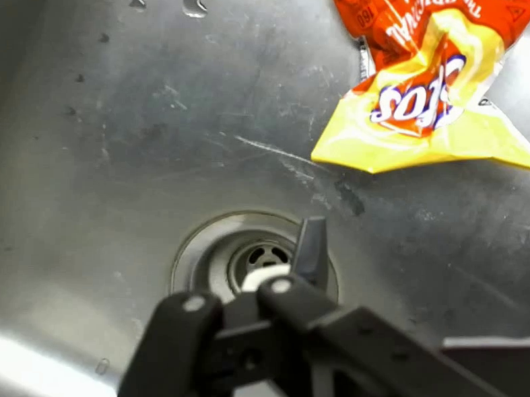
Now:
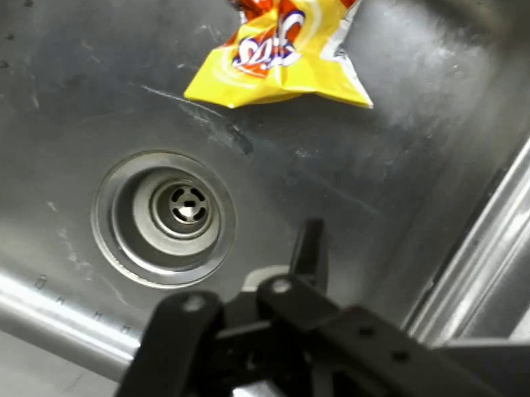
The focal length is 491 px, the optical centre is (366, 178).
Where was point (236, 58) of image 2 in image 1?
[375, 111]
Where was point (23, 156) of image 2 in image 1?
[87, 219]
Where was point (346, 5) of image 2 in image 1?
[506, 46]
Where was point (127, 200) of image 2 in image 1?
[206, 267]
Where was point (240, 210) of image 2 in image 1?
[344, 281]
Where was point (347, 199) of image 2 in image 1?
[474, 269]
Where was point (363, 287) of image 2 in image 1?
hidden
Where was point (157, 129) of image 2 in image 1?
[250, 187]
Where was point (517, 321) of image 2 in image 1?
out of view
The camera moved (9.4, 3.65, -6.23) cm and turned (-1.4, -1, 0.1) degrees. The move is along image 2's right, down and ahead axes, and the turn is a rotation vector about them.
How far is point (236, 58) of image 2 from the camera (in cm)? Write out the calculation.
Match in image 1: (375, 111)
Lens distortion: small
Without the rotation = (375, 111) rotated by (1.4, 1, -0.1) degrees = (383, 99)
Disparity in x = 383 - 236 = 147 px
Pixels from centre = 383 - 366 = 17 px
Depth = (focal length * move right - pixels from centre * move ahead) / disparity = (491 * 9.4 - 17 * (-6.23)) / 147 = (4615.4 - (-105.91)) / 147 = 4721.31 / 147 = 32.1 cm
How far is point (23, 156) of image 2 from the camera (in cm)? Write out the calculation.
Match in image 1: (87, 219)
Lens distortion: small
Without the rotation = (87, 219) rotated by (1.4, 1, -0.1) degrees = (99, 207)
Disparity in x = 99 - 23 = 76 px
Pixels from centre = 99 - 366 = -267 px
Depth = (focal length * move right - pixels from centre * move ahead) / disparity = (491 * 9.4 - (-267) * (-6.23)) / 76 = (4615.4 - 1663.41) / 76 = 2951.99 / 76 = 38.8 cm
